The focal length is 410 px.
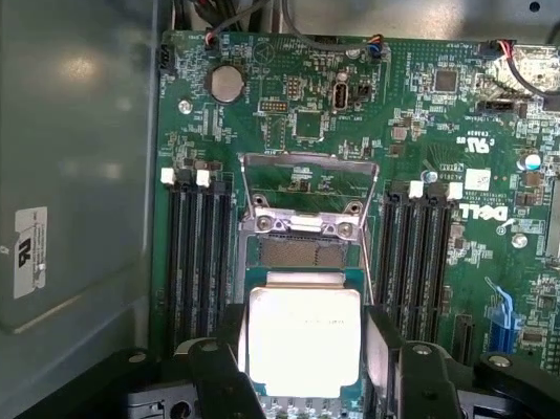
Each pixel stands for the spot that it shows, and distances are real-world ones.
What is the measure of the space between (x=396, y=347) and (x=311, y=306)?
3.6 centimetres

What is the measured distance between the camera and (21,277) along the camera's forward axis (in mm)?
137

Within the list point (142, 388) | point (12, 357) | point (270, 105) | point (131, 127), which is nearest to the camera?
point (142, 388)

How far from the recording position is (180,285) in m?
0.25

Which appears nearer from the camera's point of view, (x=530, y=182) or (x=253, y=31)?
(x=530, y=182)

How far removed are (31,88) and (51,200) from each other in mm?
41

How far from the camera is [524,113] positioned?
22.3 centimetres

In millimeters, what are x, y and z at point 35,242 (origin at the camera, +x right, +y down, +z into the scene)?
(-86, 12, 143)

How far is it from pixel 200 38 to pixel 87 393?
201 millimetres

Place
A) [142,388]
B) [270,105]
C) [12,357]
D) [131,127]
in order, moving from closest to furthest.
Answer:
[142,388] → [12,357] → [131,127] → [270,105]

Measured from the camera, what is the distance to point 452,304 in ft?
0.79

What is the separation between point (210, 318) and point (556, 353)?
0.20m

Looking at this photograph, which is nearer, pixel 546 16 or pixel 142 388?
pixel 142 388

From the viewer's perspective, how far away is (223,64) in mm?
233

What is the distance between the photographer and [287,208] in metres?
0.24

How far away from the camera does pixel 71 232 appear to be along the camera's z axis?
0.17 m

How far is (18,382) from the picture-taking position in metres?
0.14

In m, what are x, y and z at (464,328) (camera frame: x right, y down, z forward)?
(0.102, 0.066, 0.231)

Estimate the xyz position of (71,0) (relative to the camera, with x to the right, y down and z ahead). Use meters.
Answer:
(-0.078, -0.078, 0.148)

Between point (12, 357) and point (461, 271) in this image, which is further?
point (461, 271)

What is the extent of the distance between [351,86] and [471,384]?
0.558 feet

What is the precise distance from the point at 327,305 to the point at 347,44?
5.95 inches

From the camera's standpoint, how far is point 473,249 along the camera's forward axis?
0.771 ft
